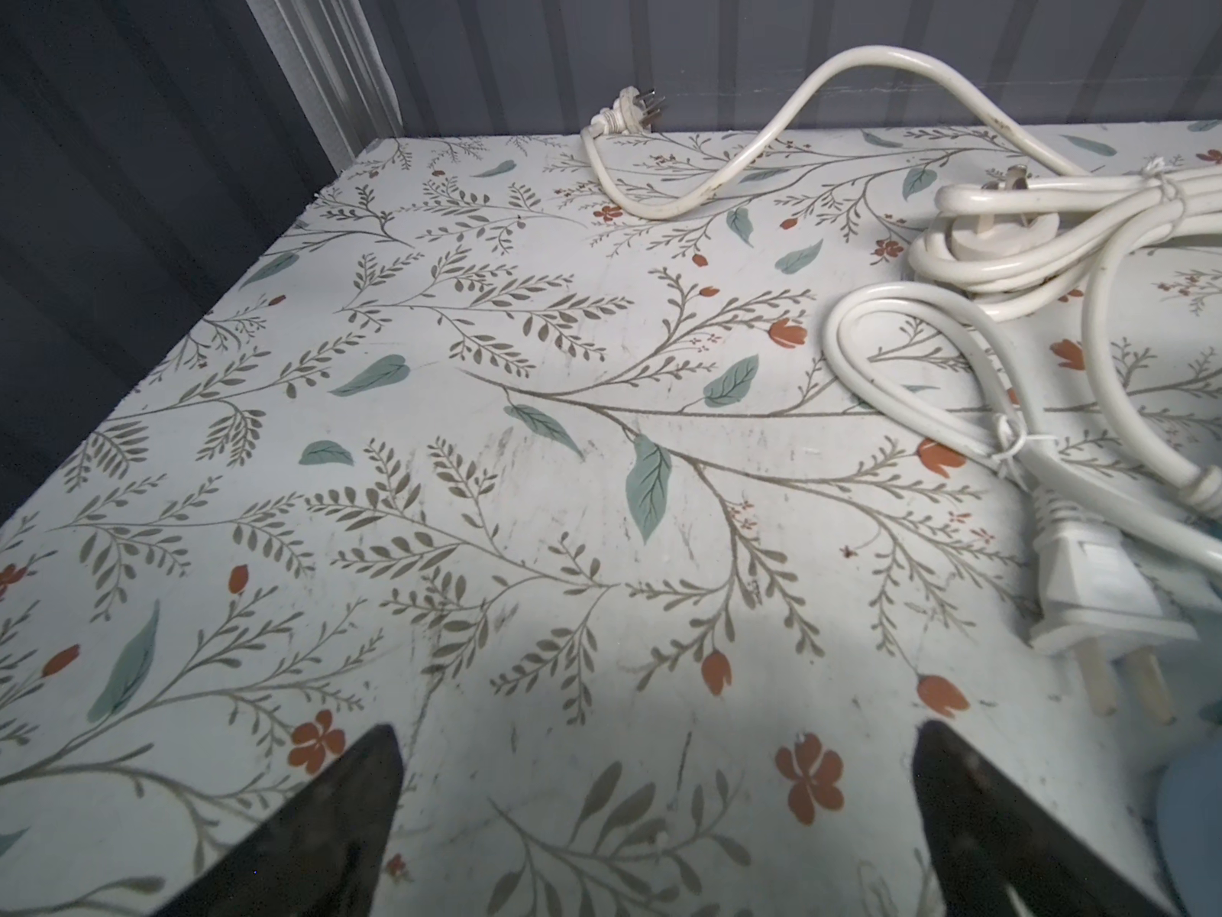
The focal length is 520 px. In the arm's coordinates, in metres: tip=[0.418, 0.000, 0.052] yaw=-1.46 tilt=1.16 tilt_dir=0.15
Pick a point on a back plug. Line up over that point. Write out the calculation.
Back plug: pixel (625, 117)
Spot straight below the gripper: (666, 795)
Error right in the image ≈ -0.018 m
Error up in the image ≈ 0.360 m
Image right, in the arm's axes = (cos(yaw), sin(yaw)) = (cos(-1.46), sin(-1.46)) = (0.111, -0.994)
Image up, in the arm's axes = (-sin(yaw), cos(yaw)) = (0.994, 0.111)
Move = error right · image right + error up · image up = -0.018 · (0.111, -0.994) + 0.360 · (0.994, 0.111) = (0.356, 0.058) m
Target = tip + move = (0.418, 0.000) + (0.356, 0.058) = (0.774, 0.058) m
Length of the move = √(0.356² + 0.058²) = 0.361 m
Lined up to begin with (within 0.02 m)? 0.361 ≥ 0.02, so no
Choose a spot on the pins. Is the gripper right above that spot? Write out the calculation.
Pins: pixel (1155, 687)
Spot straight below the gripper: (666, 795)
Error right in the image ≈ 0.115 m
Error up in the image ≈ 0.016 m
Image right, in the arm's axes = (cos(yaw), sin(yaw)) = (cos(-1.46), sin(-1.46)) = (0.111, -0.994)
Image up, in the arm's axes = (-sin(yaw), cos(yaw)) = (0.994, 0.111)
Move = error right · image right + error up · image up = 0.115 · (0.111, -0.994) + 0.016 · (0.994, 0.111) = (0.029, -0.113) m
Target = tip + move = (0.418, 0.000) + (0.029, -0.113) = (0.447, -0.113) m
Length of the move = √(0.029² + (-0.113)²) = 0.117 m
Lined up (within 0.02 m)? 0.117 ≥ 0.02, so no
